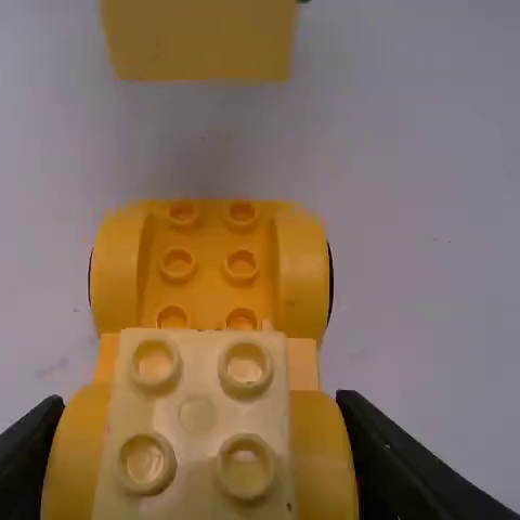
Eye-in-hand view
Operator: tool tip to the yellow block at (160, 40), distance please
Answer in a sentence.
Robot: Measured at the fingertips, my distance to the yellow block at (160, 40) is 8.1 centimetres.
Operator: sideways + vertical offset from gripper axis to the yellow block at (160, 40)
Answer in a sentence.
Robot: The sideways and vertical offset from the gripper's axis to the yellow block at (160, 40) is 0.8 centimetres to the left and 7.6 centimetres up.
